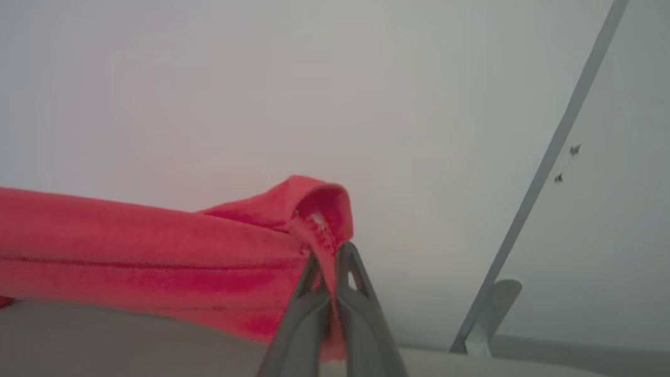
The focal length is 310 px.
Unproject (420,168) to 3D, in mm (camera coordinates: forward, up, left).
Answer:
(330, 21, -90)

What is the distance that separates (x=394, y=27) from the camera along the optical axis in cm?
25.2

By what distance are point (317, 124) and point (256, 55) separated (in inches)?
3.20

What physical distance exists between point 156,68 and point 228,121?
0.248 ft

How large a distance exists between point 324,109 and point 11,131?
346 millimetres

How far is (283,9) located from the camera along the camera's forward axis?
247mm

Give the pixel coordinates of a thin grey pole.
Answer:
(552, 158)

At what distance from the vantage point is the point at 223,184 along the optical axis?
1.149 feet

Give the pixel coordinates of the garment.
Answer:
(117, 247)

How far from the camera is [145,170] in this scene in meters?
0.342

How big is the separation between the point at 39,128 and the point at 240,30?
0.836 ft

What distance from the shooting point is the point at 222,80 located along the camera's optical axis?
28.2 cm

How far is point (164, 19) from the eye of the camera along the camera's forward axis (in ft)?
0.827

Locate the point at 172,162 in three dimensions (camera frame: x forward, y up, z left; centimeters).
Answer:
(33.6, 2.8, 17.7)

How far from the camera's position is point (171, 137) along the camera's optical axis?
1.043 feet

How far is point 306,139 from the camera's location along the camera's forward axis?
31.3 cm
